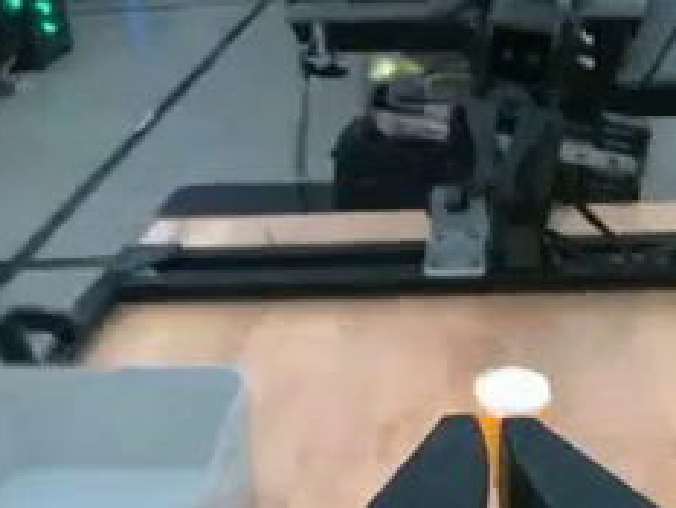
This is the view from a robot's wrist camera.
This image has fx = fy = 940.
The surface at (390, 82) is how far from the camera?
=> 612 millimeters.
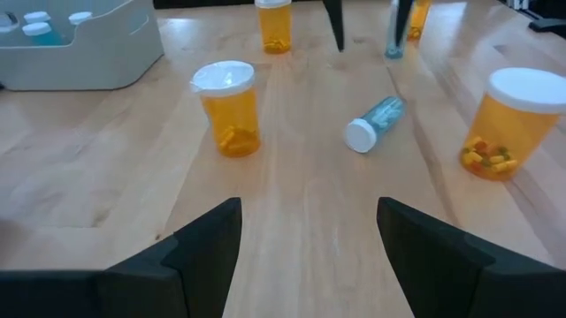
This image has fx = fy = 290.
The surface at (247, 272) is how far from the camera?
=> 166 millimeters.
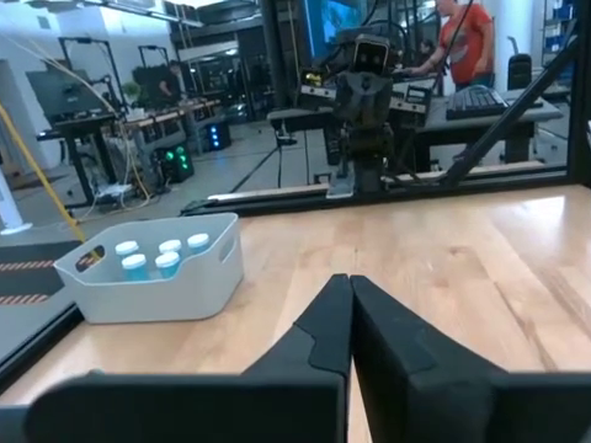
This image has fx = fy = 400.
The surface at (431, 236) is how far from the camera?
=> 558 millimeters.
